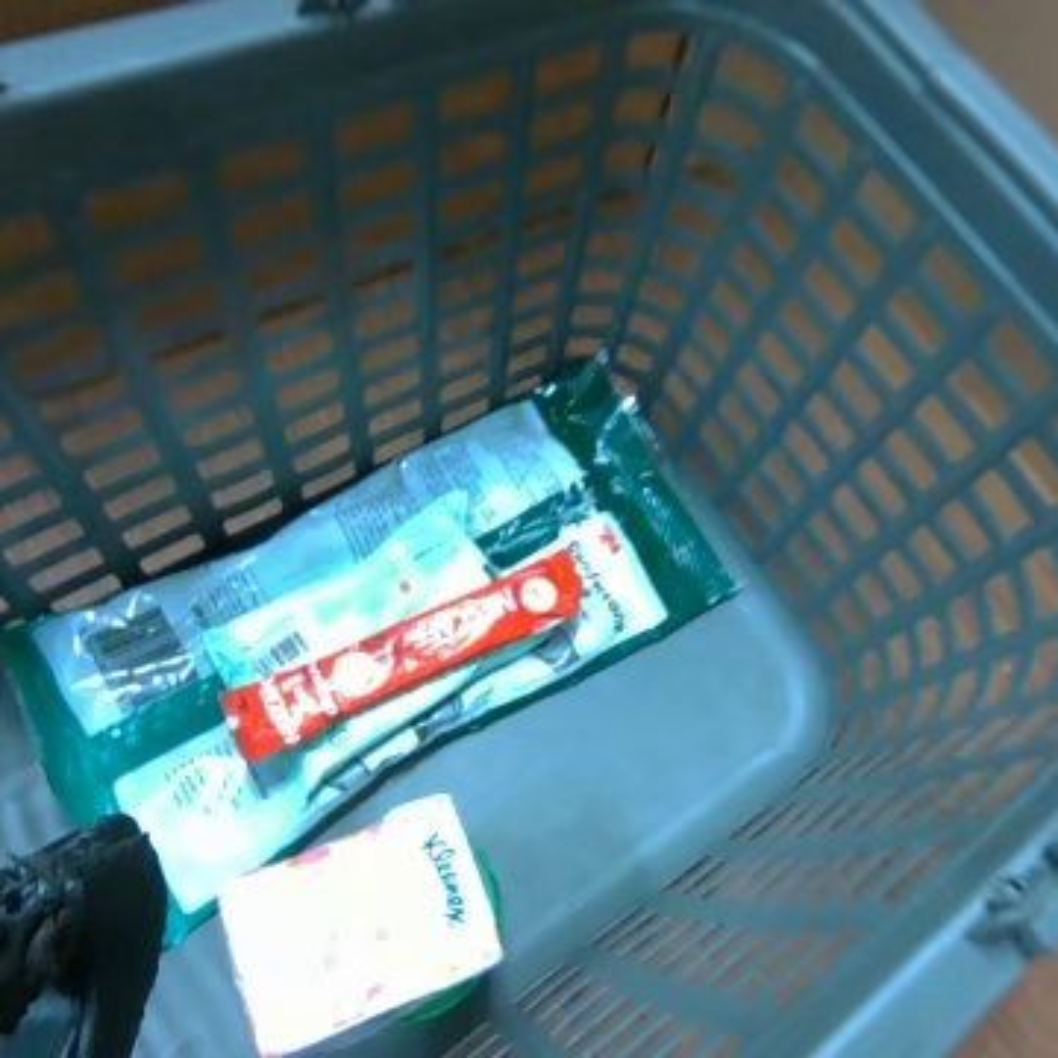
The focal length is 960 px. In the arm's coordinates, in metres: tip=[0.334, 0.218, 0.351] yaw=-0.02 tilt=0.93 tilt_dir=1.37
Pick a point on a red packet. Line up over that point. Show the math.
Red packet: at (283, 709)
Spot straight below the gripper: (484, 949)
Gap right in the image ~ -0.080 m
Gap up in the image ~ 0.086 m
Image right, in the arm's axes = (cos(yaw), sin(yaw)) = (cos(-0.02), sin(-0.02)) = (1.000, -0.020)
Image up, in the arm's axes = (-sin(yaw), cos(yaw)) = (0.020, 1.000)
Move = gap right * image right + gap up * image up = -0.080 * (1.000, -0.020) + 0.086 * (0.020, 1.000) = (-0.078, 0.088) m
Target = tip + move = (0.334, 0.218) + (-0.078, 0.088) = (0.256, 0.306) m
Length of the move = sqrt((-0.078)**2 + 0.088**2) = 0.118 m
Lined up before the move (within 0.02 m)? 0.118 >= 0.02, so no
